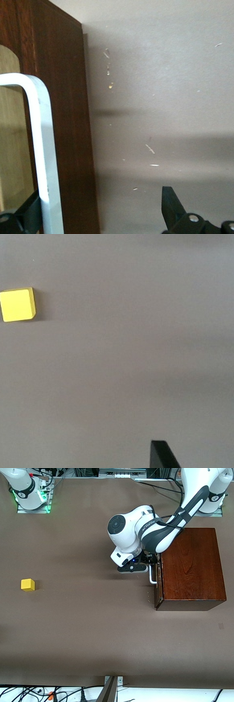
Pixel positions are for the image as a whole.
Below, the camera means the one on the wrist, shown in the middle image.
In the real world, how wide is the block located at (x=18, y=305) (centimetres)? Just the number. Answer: 5.9
